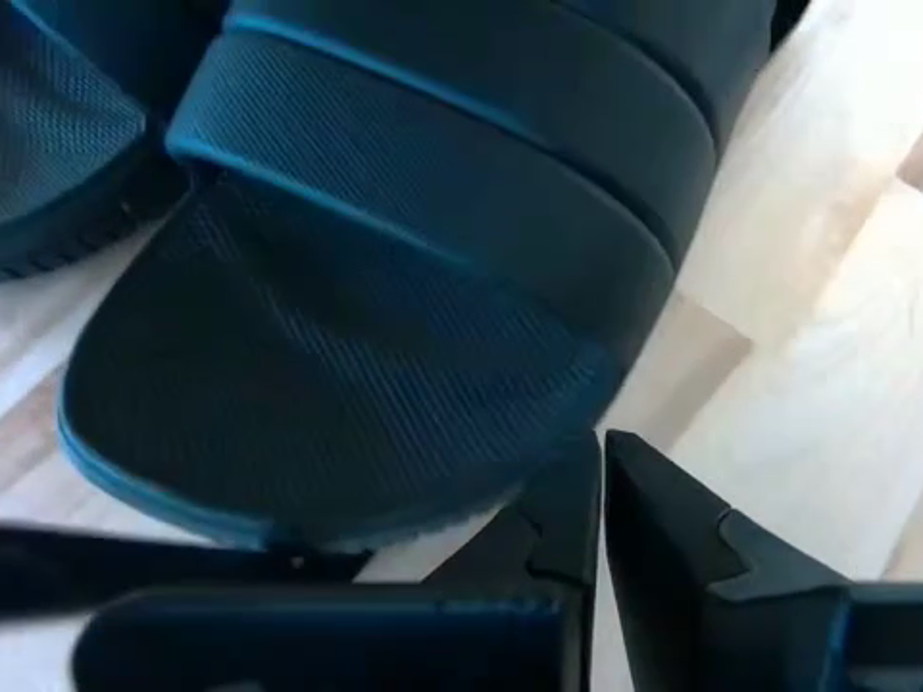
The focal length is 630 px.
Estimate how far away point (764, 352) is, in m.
0.163
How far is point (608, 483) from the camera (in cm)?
8.7
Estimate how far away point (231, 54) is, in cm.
10.9
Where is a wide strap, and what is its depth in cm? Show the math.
Position in the image: (291, 118)
Edges: (405, 241), (463, 115)
Apparent span = √((463 - 405)² + (241 - 115)²) = 139 px
Real span ≈ 2.4 cm
Depth = focal length × real span / apparent span = 630 × 2.4 / 139 = 10.9 cm
